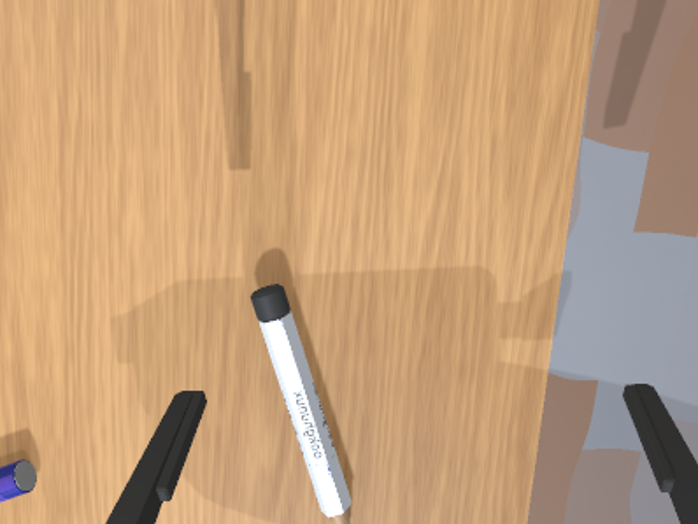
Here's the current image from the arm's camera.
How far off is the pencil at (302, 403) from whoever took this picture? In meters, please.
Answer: The pencil at (302, 403) is at a depth of 0.192 m.
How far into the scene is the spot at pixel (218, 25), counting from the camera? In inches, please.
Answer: The estimated depth of the spot at pixel (218, 25) from the camera is 7.0 in.
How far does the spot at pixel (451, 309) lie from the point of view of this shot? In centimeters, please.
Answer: From where the picture was taken, the spot at pixel (451, 309) is about 19.4 cm away.
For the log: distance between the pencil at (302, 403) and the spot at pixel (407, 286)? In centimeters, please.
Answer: The spot at pixel (407, 286) lies at a distance from the pencil at (302, 403) of about 4.9 cm.
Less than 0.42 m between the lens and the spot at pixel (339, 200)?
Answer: yes
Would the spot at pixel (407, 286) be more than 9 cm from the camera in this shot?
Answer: yes
